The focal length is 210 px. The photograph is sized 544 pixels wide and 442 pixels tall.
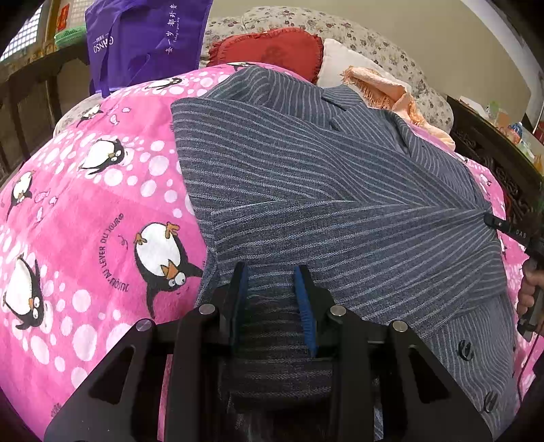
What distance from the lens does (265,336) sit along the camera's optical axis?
101 mm

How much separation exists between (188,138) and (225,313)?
122mm

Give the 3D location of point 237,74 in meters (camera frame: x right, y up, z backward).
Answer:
(-0.033, 0.152, -0.175)

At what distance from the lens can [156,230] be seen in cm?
11.7

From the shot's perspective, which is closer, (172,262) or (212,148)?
(172,262)

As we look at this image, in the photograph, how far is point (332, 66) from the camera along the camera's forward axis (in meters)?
0.556

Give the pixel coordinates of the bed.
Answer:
(85, 211)

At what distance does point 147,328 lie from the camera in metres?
0.063

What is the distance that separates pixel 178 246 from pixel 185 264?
12 millimetres

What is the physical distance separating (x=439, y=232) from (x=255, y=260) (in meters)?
0.169

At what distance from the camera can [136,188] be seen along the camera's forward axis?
0.417 ft

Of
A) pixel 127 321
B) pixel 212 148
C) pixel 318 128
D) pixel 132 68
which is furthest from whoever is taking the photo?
pixel 132 68

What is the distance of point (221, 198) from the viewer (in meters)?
0.127

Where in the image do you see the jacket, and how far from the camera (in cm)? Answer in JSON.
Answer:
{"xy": [323, 190], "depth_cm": 14.3}

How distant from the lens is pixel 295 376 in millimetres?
91

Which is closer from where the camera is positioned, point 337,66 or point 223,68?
point 223,68

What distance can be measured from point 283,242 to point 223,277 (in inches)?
1.59

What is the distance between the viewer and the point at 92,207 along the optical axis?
10.7 cm

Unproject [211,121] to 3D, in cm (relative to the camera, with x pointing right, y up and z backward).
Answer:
(-4.3, 7.6, -14.1)
